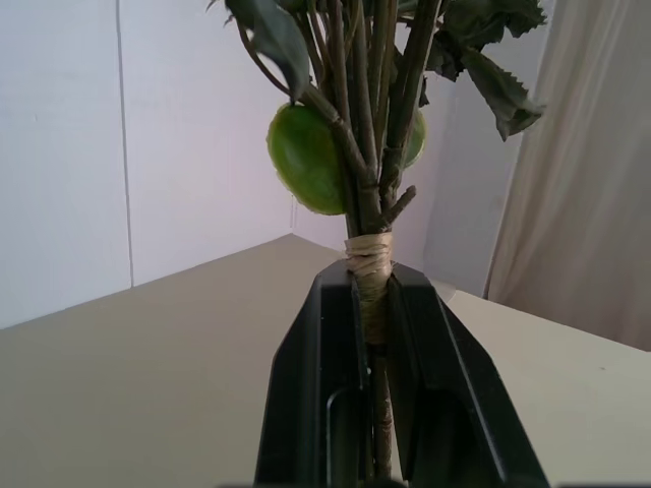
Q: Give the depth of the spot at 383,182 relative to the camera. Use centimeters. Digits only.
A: 9.1
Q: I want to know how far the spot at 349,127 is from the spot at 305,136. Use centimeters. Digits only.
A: 1.1
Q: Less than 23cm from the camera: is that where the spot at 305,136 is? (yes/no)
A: yes
